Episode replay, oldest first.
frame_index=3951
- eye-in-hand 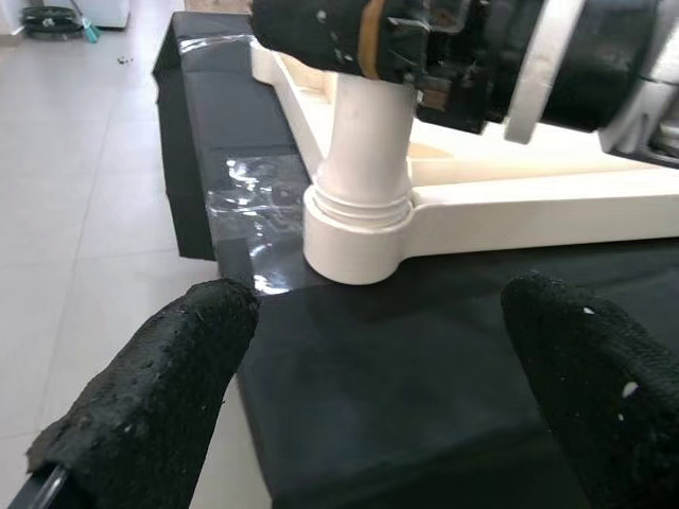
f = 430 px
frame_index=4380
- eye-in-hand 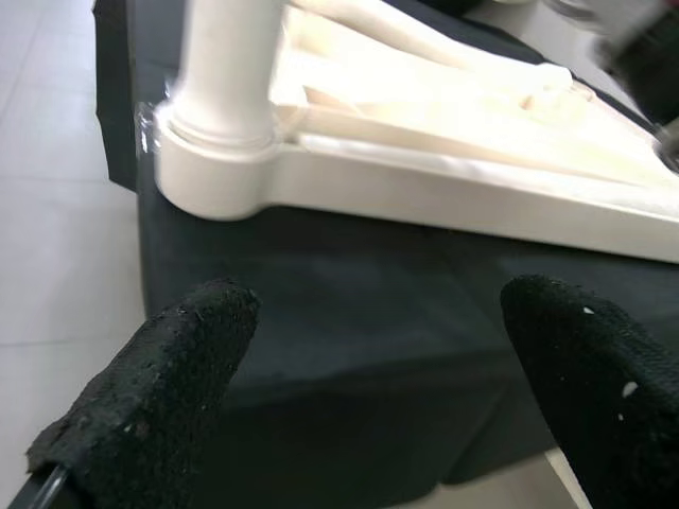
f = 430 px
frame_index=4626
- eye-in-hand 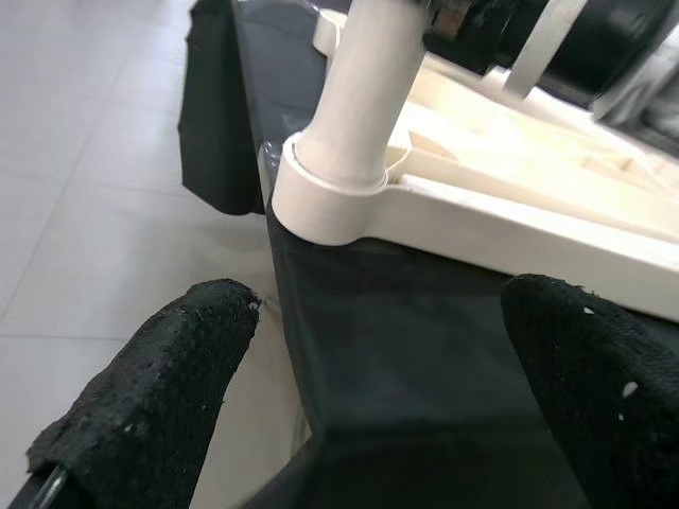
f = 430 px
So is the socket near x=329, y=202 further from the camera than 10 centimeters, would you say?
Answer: Yes
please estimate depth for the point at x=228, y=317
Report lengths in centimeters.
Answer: ~8.9 centimeters
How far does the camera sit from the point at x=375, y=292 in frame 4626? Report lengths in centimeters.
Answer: ~24.6 centimeters
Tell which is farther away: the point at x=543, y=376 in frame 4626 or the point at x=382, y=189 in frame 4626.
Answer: The point at x=382, y=189 in frame 4626
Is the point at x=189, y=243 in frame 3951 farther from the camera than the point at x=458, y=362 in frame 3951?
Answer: Yes
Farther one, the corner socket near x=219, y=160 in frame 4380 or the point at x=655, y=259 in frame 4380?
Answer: The point at x=655, y=259 in frame 4380
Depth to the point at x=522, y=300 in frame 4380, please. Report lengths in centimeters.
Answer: ~9.5 centimeters
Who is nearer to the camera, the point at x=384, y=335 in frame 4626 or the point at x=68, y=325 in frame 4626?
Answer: The point at x=384, y=335 in frame 4626
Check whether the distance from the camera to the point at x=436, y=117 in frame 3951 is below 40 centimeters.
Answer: Yes
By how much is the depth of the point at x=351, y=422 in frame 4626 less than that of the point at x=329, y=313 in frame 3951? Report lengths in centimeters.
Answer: 4.8 centimeters
